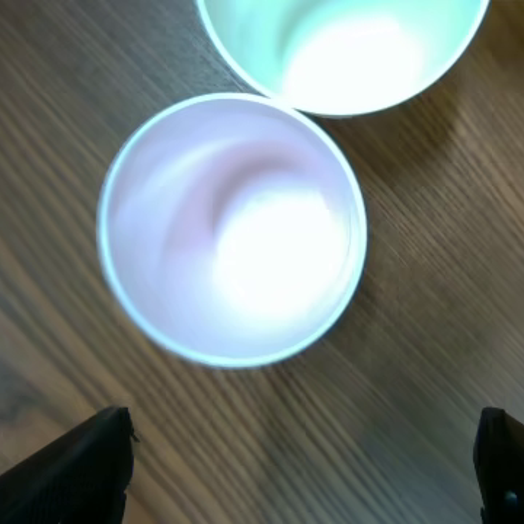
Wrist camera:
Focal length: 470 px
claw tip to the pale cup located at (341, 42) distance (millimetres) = 167
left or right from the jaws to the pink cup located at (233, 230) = left
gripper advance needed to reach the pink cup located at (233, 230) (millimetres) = 131
